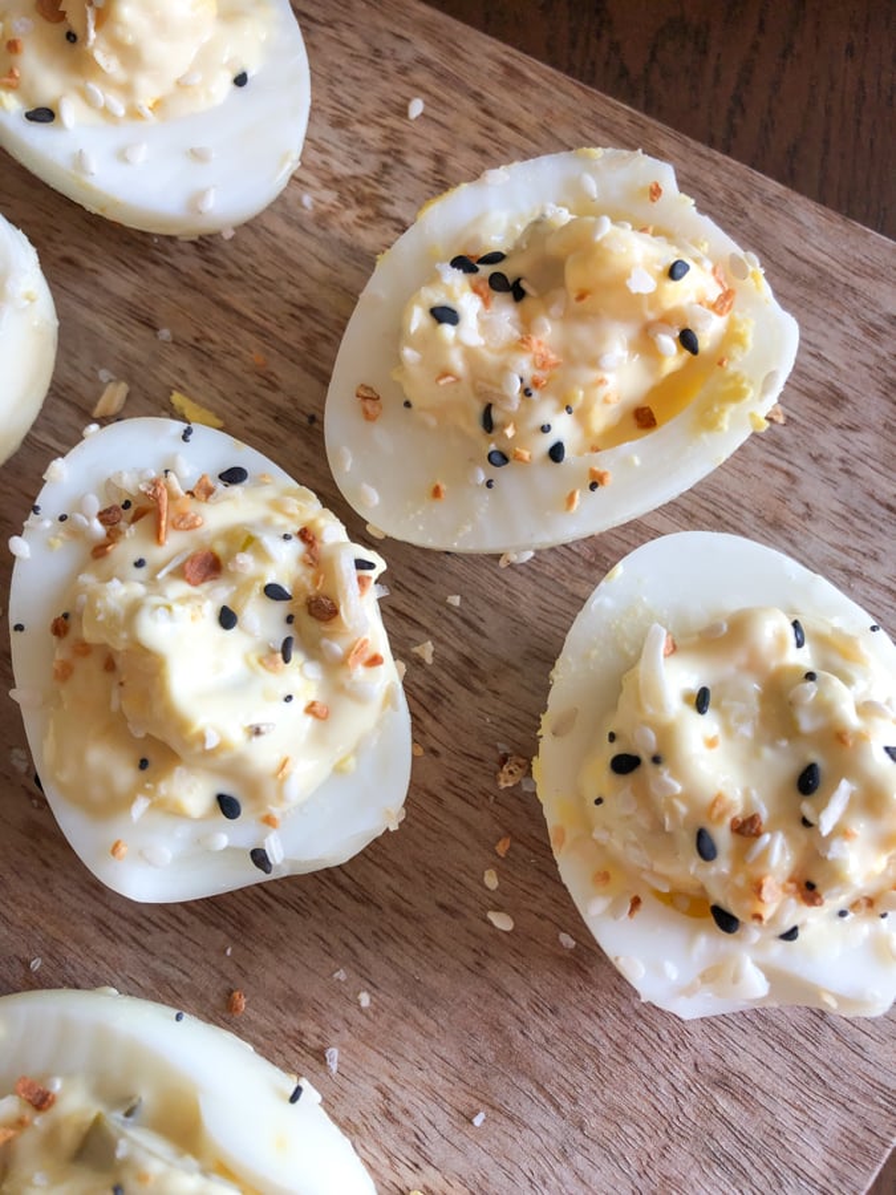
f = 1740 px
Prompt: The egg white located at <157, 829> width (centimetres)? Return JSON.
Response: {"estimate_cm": 4.3}

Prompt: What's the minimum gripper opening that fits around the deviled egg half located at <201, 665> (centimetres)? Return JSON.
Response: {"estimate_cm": 4.2}

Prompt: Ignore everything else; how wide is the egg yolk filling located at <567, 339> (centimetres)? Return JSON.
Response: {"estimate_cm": 2.7}

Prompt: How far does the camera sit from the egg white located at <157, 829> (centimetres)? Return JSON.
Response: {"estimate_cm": 19.5}

